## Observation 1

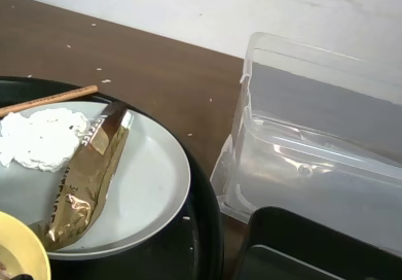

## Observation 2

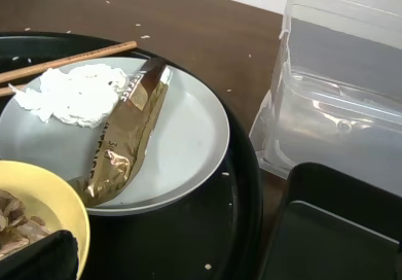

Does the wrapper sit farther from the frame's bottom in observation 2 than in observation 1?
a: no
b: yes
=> b
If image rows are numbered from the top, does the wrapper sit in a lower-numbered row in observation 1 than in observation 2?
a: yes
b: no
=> b
